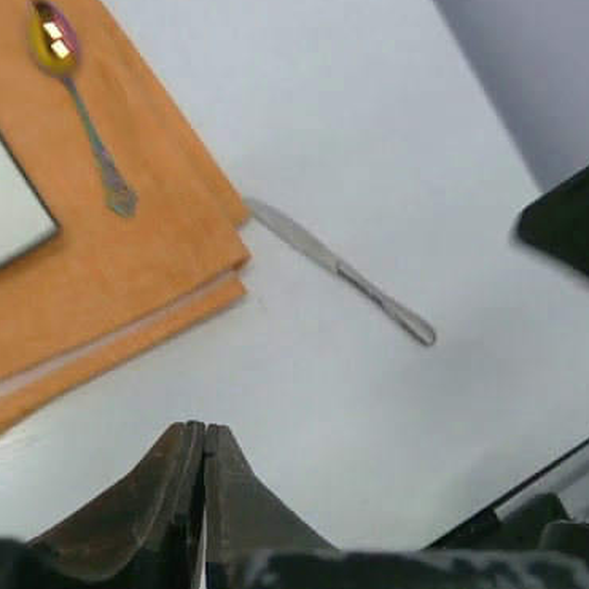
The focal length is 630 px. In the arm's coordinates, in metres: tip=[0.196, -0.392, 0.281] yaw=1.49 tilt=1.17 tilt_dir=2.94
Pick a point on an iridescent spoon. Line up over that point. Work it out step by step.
Iridescent spoon: pixel (51, 35)
Spot straight below the gripper: (103, 492)
Offset right in the picture ≈ -0.056 m
Offset up in the picture ≈ 0.304 m
Picture right, in the arm's axes = (cos(yaw), sin(yaw)) = (cos(1.49), sin(1.49)) = (0.081, 0.997)
Picture up, in the arm's axes = (-sin(yaw), cos(yaw)) = (-0.997, 0.081)
Move = offset right · picture right + offset up · picture up = -0.056 · (0.081, 0.997) + 0.304 · (-0.997, 0.081) = (-0.308, -0.031) m
Goal = tip + move = (0.196, -0.392) + (-0.308, -0.031) = (-0.112, -0.423) m
Length of the move = √((-0.308)² + (-0.031)²) = 0.310 m
Lined up before the move (within 0.02 m)? 0.310 ≥ 0.02, so no
